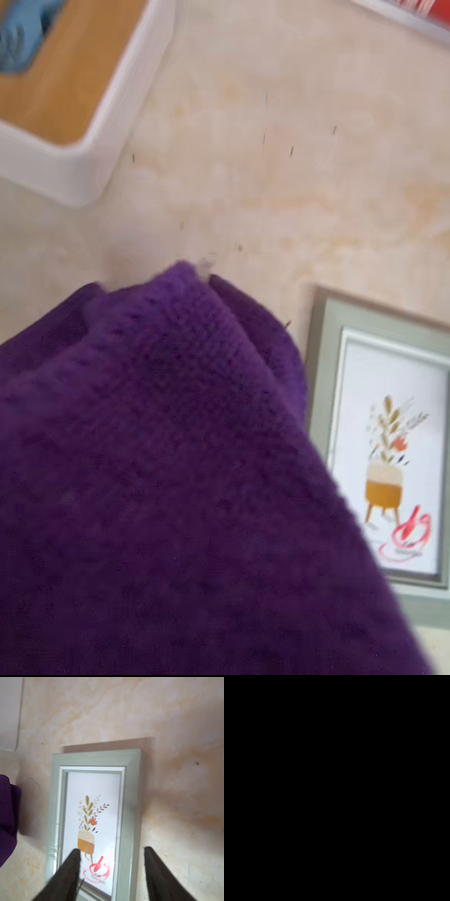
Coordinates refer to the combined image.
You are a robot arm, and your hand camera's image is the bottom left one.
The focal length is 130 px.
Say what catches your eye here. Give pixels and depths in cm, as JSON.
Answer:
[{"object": "red scribble", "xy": [98, 868], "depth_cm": 16.7}]

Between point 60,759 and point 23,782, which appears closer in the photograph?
point 60,759

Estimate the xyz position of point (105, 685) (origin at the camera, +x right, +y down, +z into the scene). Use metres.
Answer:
(-0.009, -0.131, 0.169)

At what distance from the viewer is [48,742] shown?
23.2 cm

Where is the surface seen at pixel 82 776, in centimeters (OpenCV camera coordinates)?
(-4.3, -1.7, 18.4)

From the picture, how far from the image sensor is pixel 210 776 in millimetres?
112

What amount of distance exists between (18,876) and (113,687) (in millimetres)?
395

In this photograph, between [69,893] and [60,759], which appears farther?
[60,759]

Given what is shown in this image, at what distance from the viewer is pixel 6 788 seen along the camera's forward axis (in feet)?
0.757

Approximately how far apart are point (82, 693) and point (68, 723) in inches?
1.81

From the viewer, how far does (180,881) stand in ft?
0.402

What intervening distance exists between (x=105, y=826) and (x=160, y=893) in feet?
0.336

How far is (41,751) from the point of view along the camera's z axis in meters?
0.241

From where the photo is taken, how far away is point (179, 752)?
12.5 cm

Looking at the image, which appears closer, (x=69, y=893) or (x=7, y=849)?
(x=69, y=893)

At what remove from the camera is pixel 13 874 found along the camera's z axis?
11.50 inches

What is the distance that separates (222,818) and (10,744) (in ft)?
1.292

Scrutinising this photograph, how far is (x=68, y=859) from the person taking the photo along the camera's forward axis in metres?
0.080
